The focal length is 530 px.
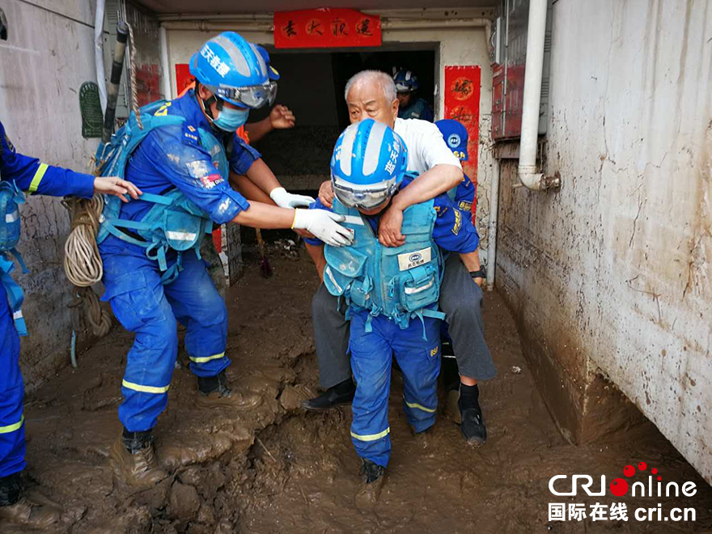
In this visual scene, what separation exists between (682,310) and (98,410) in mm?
3271

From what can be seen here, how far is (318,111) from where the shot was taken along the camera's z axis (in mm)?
9062

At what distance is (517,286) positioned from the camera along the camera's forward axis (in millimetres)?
4586

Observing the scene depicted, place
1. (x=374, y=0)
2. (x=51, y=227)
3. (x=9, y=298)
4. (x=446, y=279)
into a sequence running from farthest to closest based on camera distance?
1. (x=374, y=0)
2. (x=51, y=227)
3. (x=446, y=279)
4. (x=9, y=298)

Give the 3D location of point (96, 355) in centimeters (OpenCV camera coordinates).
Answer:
(-194, 66, 398)

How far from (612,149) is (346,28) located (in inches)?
122

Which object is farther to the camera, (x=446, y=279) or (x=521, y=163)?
(x=521, y=163)

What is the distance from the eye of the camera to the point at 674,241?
2.16m

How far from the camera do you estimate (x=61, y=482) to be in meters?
2.72

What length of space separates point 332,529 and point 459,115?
3.93 meters

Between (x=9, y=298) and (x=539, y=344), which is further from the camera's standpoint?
(x=539, y=344)

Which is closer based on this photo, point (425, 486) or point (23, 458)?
point (23, 458)

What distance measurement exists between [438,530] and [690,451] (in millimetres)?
1367

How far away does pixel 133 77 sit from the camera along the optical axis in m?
3.08

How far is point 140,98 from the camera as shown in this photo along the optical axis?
462cm

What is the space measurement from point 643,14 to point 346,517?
2916 millimetres

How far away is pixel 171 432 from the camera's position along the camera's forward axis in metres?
3.15

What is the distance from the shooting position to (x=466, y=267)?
9.95 ft

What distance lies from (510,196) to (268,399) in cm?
283

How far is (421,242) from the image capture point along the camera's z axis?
273cm

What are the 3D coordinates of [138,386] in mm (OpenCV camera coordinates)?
(-1102, 606, 2705)

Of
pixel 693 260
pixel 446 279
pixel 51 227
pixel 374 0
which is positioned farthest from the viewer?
pixel 374 0

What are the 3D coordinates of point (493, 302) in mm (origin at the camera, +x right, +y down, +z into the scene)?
(1336, 343, 5191)
